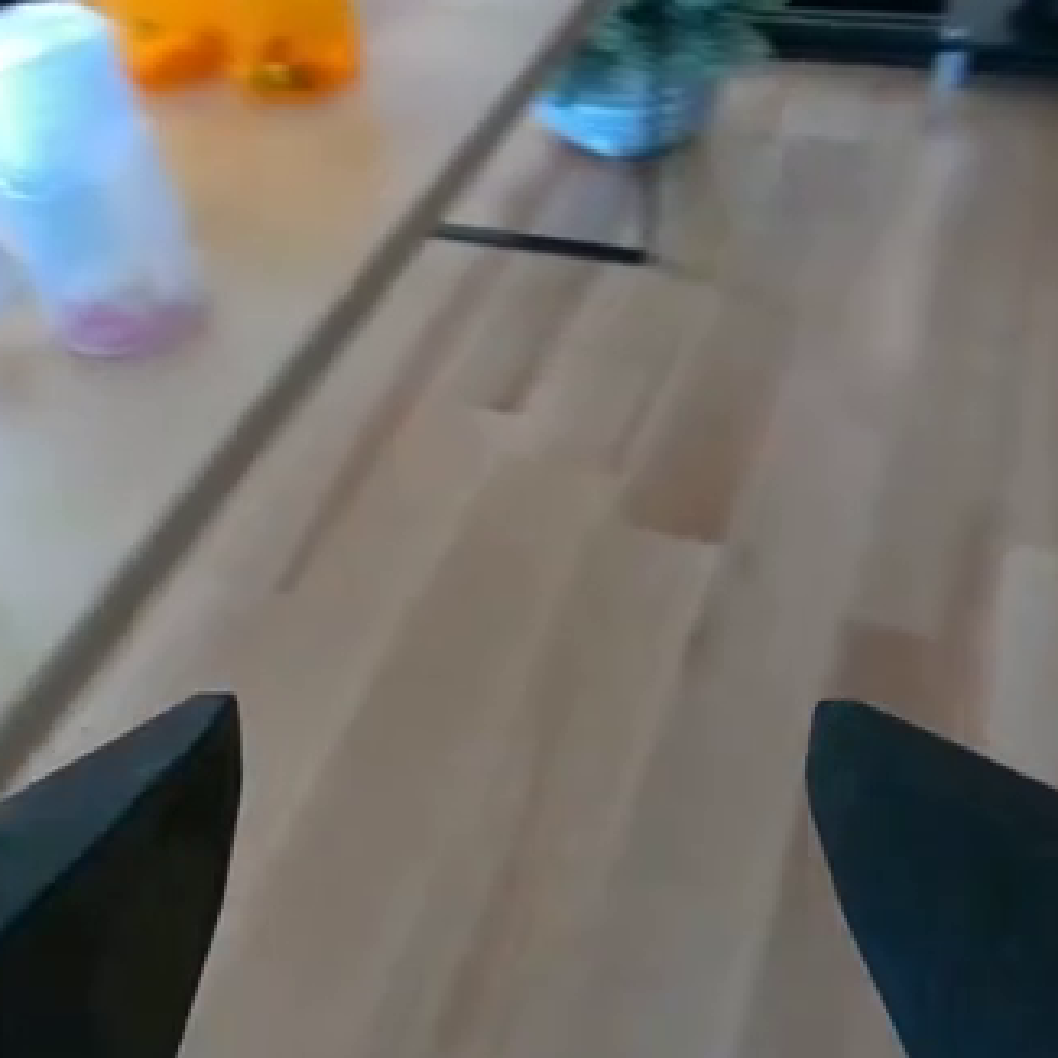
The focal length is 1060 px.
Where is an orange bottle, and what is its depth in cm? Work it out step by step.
Location: (283, 53)
Endpoints: (232, 37), (358, 37)
Apparent span = 358 - 232 = 126 px
Physical span: about 3.6 cm
Distance = focal length * physical span / apparent span = 1060 * 3.6 / 126 = 30.3 cm
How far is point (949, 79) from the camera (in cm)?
55.1
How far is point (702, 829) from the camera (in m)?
0.292
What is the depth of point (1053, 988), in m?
0.072
